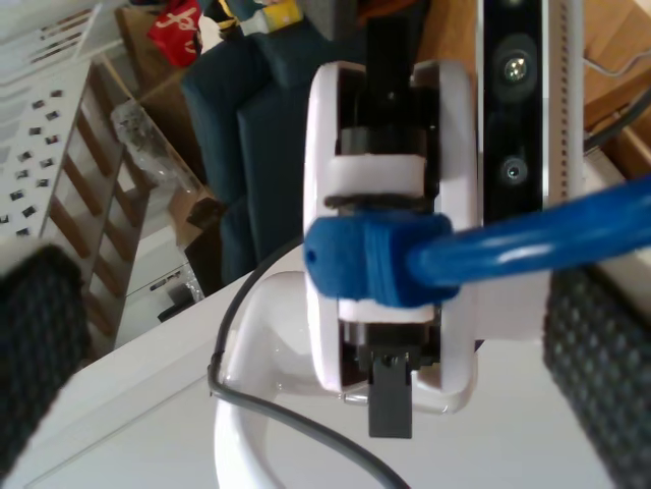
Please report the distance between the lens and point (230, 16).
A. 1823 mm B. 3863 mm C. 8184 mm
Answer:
A
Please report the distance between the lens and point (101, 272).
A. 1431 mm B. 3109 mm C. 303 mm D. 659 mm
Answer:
B
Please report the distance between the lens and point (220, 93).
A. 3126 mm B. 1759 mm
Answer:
B
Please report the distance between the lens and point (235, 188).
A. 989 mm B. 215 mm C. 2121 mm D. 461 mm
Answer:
C
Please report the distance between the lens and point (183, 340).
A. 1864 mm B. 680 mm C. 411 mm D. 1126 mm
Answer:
D
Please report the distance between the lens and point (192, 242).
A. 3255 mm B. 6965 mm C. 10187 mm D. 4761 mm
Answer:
A
